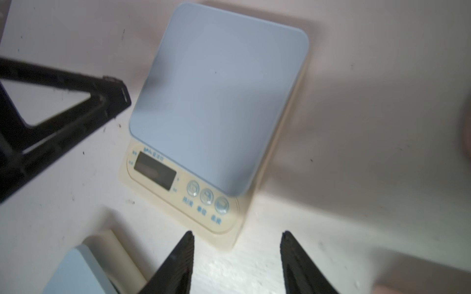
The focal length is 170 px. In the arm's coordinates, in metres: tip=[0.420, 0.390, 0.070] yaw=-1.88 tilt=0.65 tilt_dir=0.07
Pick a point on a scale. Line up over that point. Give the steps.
Scale: at (210, 111)
Going straight down, the gripper lands at: (254, 215)
Gap right in the picture ≈ -0.029 m
Gap up in the picture ≈ 0.080 m
Picture right, in the arm's axes = (cos(yaw), sin(yaw)) = (cos(-1.88), sin(-1.88)) = (-0.304, -0.953)
Picture up, in the arm's axes = (-sin(yaw), cos(yaw)) = (0.953, -0.304)
Move = gap right · picture right + gap up · picture up = -0.029 · (-0.304, -0.953) + 0.080 · (0.953, -0.304) = (0.085, 0.003) m
New position = tip + move = (0.420, 0.390) + (0.085, 0.003) = (0.505, 0.393) m
Length of the move = √(0.085² + 0.003²) = 0.085 m
Already lined up (within 0.02 m)? 0.085 ≥ 0.02, so no
